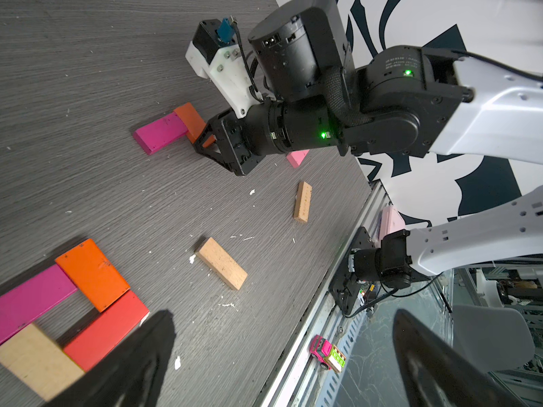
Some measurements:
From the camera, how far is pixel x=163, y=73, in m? 0.327
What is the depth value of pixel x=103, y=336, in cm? 21.6
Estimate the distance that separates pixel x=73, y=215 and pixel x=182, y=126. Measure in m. 0.156
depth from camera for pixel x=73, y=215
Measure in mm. 233
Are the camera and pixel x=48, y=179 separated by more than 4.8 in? yes
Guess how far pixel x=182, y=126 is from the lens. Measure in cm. 31.3
